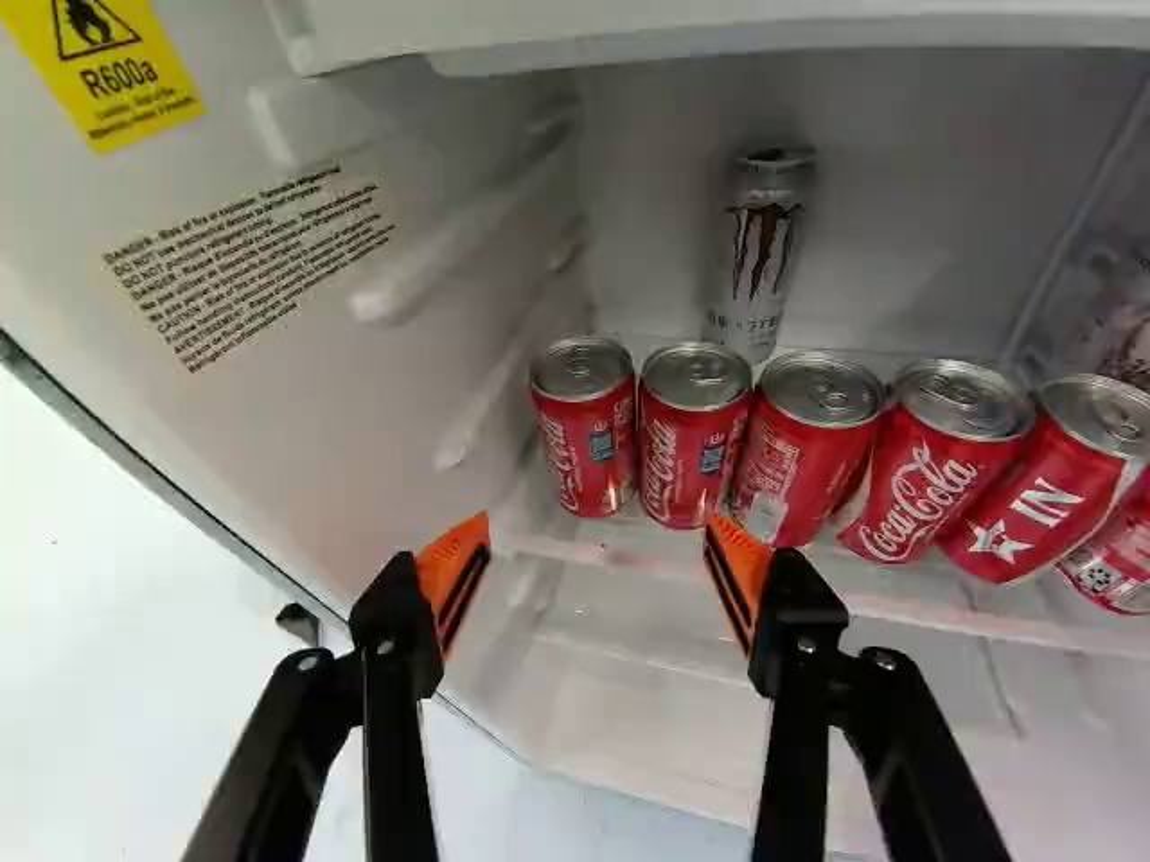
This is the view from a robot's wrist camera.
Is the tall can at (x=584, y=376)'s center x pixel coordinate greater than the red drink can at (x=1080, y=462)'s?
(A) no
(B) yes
A

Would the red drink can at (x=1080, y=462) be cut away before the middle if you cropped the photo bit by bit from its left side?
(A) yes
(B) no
B

